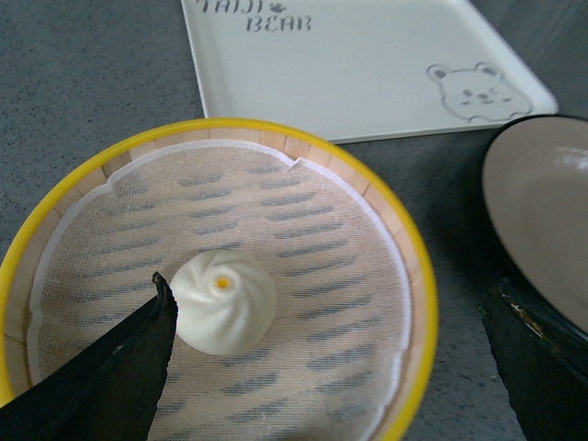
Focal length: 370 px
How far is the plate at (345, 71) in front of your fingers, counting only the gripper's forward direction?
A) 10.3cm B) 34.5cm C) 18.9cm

B)

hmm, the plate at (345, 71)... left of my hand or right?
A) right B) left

A)

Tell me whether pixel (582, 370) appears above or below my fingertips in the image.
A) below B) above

A)

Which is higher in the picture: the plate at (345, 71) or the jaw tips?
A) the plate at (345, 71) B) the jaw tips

A)

